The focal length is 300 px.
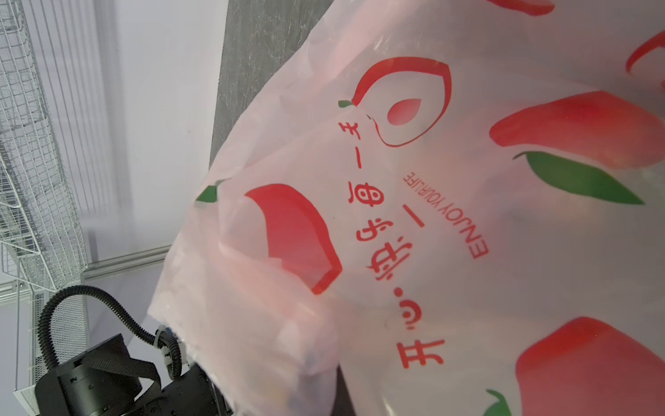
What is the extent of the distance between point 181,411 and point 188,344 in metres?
0.276

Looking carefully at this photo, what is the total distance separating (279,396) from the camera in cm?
8.1

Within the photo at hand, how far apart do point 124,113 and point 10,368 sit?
56.9 cm

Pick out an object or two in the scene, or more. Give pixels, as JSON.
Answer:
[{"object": "pink plastic bag", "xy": [487, 214]}]

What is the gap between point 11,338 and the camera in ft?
2.108

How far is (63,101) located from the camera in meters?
0.485

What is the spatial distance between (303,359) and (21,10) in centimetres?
48.3

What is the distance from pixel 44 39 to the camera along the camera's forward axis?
418 mm

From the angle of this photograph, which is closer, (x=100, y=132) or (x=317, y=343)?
(x=317, y=343)

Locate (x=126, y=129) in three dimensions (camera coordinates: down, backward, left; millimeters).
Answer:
(-148, -571, 411)

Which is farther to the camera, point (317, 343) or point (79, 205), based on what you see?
point (79, 205)

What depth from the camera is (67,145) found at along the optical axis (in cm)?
53.7

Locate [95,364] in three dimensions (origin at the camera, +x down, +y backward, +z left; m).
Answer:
(0.137, -0.273, 0.221)

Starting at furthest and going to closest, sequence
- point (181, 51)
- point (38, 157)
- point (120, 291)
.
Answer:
1. point (120, 291)
2. point (181, 51)
3. point (38, 157)

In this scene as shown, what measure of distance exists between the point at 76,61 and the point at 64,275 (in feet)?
1.220

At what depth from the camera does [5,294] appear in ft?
2.170

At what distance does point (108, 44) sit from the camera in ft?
1.512

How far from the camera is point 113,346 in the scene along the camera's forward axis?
29.3 cm
